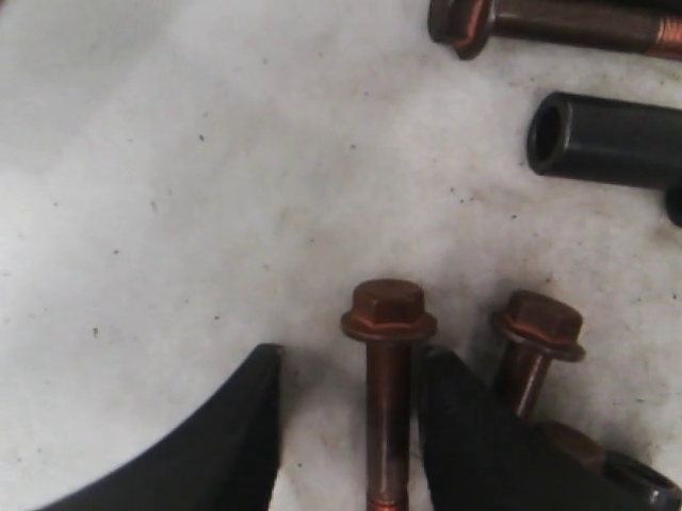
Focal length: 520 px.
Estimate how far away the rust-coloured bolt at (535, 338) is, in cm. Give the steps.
Real size ≈ 2.4 cm
Edge pixels: (494, 384), (566, 304)
Size in the image = √((566 - 494)² + (384 - 304)²) = 108 px
Distance = focal length × real size / size in the image = 520 × 2.4 / 108 = 11.6 cm
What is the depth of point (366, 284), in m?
0.116
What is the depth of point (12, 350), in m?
0.117
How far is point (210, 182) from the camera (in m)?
0.117
